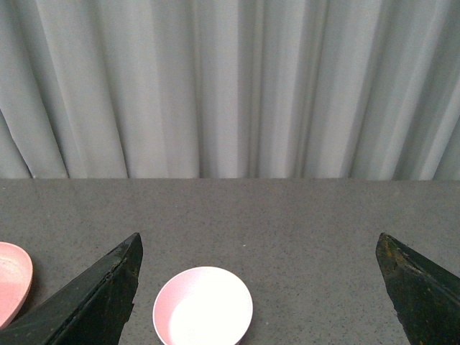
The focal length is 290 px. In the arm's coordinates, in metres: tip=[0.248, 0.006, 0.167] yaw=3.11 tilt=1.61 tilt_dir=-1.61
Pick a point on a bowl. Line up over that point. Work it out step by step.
Bowl: at (202, 305)
Going straight down, the gripper lands: below the image
Gap right in the image ≈ -0.052 m
Gap up in the image ≈ 0.190 m
Image right, in the arm's axes = (cos(yaw), sin(yaw)) = (cos(3.11), sin(3.11)) = (-1.000, 0.032)
Image up, in the arm's axes = (-sin(yaw), cos(yaw)) = (-0.032, -1.000)
Move = gap right * image right + gap up * image up = -0.052 * (-1.000, 0.032) + 0.190 * (-0.032, -1.000) = (0.046, -0.192) m
Target = tip + move = (0.248, 0.006) + (0.046, -0.192) = (0.294, -0.186) m
Length of the move = sqrt(0.046^2 + (-0.192)^2) = 0.197 m
Lined up before the move (within 0.02 m)? 0.197 >= 0.02, so no
